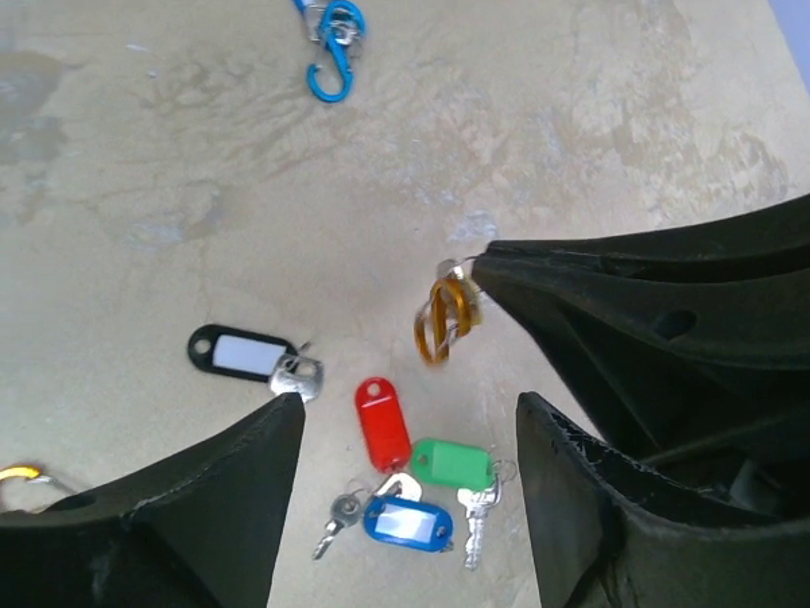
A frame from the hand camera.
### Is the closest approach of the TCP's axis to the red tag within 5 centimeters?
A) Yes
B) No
B

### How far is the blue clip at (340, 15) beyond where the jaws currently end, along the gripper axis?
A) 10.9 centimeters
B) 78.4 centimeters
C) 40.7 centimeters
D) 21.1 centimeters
D

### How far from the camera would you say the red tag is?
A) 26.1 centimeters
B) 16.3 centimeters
A

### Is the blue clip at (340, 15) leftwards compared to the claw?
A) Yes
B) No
A

